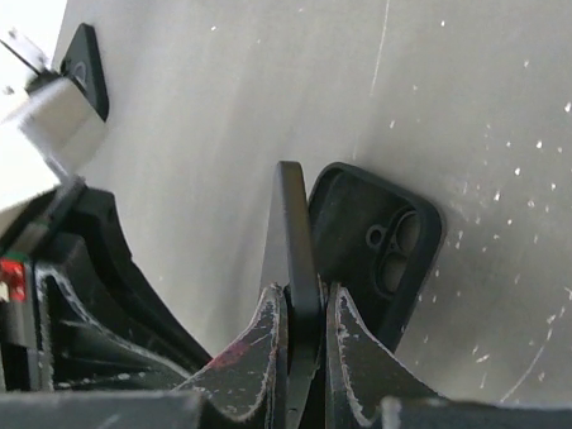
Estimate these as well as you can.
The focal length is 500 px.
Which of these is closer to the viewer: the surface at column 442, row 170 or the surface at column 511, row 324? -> the surface at column 511, row 324
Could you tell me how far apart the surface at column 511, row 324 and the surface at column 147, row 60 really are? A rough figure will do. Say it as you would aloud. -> thirty-eight centimetres
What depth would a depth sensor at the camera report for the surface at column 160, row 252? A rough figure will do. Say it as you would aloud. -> thirty-eight centimetres
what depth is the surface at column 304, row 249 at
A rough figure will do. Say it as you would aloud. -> thirteen centimetres
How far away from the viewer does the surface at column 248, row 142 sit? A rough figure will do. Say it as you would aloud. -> thirty-one centimetres
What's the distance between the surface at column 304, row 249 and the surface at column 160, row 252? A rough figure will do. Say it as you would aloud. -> twenty-six centimetres
